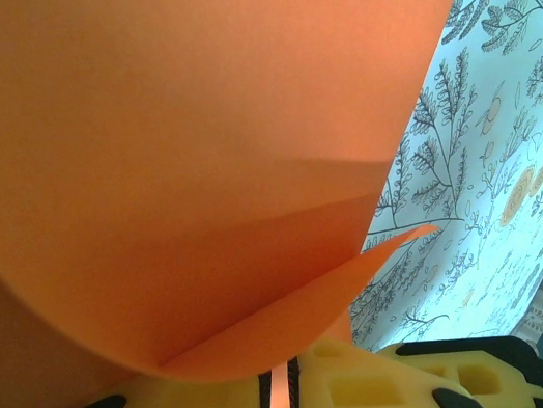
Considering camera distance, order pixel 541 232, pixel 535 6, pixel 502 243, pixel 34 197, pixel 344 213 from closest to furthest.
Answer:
pixel 34 197 < pixel 344 213 < pixel 535 6 < pixel 502 243 < pixel 541 232

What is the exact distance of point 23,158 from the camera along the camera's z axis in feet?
0.144

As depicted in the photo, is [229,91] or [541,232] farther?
[541,232]

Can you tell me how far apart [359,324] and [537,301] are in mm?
555

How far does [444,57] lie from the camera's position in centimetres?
10.2

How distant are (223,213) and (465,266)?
7.06 inches

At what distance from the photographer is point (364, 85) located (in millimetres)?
83

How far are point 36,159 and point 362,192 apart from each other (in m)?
0.073

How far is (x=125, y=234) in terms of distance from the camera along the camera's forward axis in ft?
0.187

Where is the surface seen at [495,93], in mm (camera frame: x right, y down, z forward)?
(77, -38, 137)

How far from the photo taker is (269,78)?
0.213ft

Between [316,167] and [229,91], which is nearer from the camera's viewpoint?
[229,91]

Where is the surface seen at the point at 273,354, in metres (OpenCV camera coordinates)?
(0.000, 0.028, 0.076)

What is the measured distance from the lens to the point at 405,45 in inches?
3.42

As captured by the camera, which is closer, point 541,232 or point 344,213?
point 344,213

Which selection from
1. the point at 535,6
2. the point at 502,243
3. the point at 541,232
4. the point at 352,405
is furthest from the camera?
the point at 541,232

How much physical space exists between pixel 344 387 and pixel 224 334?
26mm

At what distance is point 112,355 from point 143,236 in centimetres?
2.1

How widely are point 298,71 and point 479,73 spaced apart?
0.262 ft

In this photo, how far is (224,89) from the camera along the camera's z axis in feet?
0.196

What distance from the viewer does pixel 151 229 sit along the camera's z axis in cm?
6.0

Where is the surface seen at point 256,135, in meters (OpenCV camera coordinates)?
(-0.003, -0.011, 0.068)

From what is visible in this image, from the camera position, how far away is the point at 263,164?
7.1 centimetres
